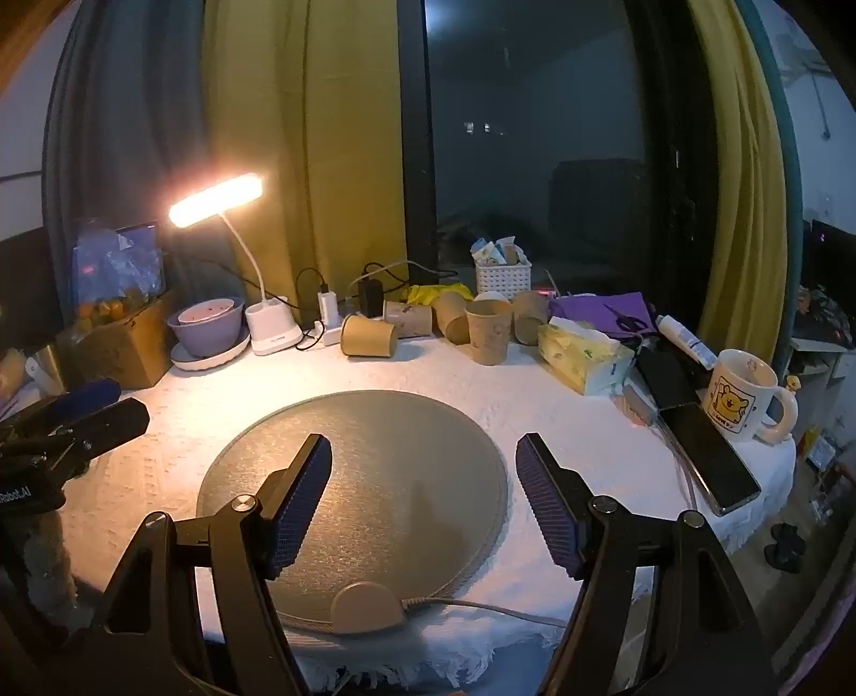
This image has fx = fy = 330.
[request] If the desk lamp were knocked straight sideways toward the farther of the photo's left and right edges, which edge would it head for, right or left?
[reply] Right
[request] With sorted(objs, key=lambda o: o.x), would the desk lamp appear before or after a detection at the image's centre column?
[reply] Before
